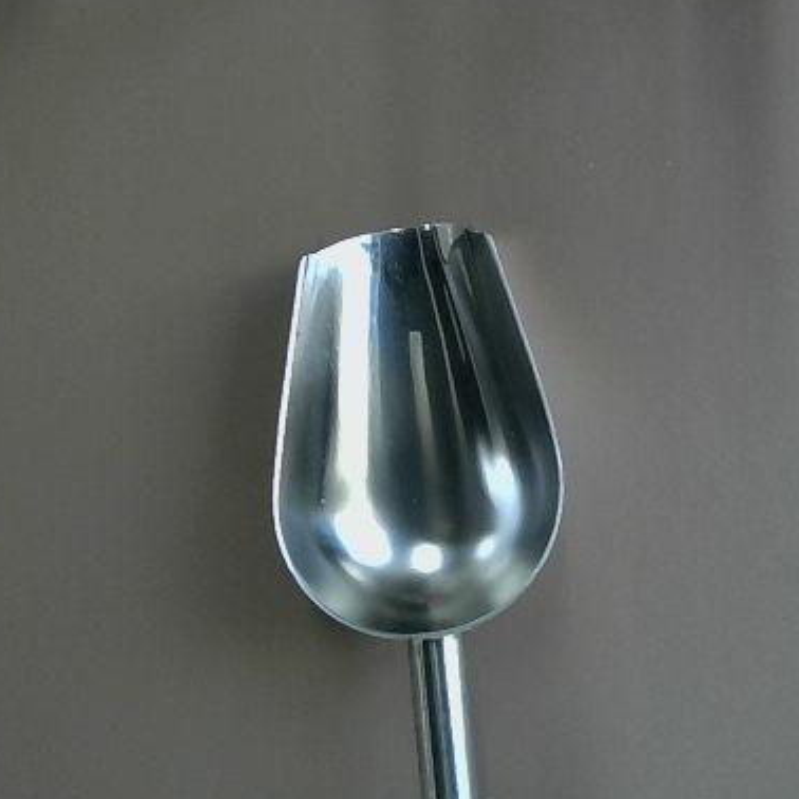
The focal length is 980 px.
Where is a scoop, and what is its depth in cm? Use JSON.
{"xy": [419, 466], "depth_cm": 33.0}
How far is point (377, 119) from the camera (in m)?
0.362
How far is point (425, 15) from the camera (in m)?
0.359
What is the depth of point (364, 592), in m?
0.319
